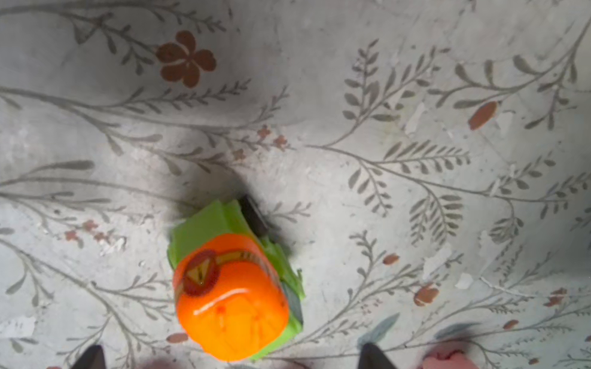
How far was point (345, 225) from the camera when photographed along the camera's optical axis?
0.152 metres

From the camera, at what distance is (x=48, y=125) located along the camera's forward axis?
0.095 m

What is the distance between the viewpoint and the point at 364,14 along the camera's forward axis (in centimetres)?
11.1

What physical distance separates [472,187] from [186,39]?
0.393ft

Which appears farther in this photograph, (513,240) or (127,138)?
(513,240)

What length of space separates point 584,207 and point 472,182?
6.6 cm

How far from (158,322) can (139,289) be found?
0.017 metres

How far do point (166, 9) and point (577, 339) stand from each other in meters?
0.278

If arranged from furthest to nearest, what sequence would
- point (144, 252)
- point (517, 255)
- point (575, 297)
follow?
point (575, 297) > point (517, 255) > point (144, 252)

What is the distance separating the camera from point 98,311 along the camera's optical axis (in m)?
0.133

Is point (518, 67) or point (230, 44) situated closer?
point (230, 44)

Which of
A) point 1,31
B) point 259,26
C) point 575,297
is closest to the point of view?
point 1,31

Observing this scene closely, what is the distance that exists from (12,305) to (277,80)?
10.5cm

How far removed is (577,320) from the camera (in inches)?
9.89

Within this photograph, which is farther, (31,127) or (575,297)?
(575,297)

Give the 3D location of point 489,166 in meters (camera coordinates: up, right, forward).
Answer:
(0.007, 0.069, 0.162)

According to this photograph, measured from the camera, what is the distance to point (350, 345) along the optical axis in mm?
193

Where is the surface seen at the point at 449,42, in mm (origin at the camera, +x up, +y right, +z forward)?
(40, 45, 126)

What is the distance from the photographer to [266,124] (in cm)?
11.8

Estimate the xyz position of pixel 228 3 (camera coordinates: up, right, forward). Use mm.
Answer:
(42, -17, 96)

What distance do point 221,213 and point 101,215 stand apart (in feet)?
0.119

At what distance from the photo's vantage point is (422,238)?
0.560ft

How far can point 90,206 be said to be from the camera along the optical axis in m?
0.111
